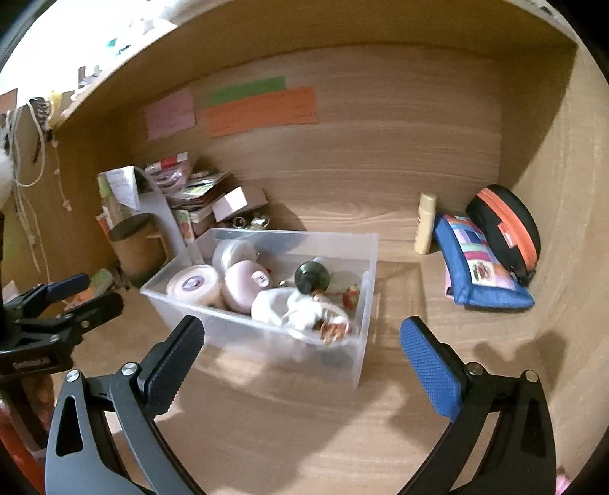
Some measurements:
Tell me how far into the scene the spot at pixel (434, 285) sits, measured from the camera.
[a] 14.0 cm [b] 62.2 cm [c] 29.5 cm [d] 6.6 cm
[c] 29.5 cm
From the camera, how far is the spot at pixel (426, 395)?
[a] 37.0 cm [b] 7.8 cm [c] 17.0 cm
[c] 17.0 cm
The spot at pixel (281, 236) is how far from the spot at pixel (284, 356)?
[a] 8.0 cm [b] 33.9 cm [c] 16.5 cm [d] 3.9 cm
[c] 16.5 cm
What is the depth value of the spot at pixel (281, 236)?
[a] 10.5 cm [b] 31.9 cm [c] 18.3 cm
[b] 31.9 cm
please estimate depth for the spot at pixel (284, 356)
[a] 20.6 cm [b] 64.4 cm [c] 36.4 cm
[a] 20.6 cm
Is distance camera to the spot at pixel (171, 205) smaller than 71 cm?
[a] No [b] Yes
[b] Yes
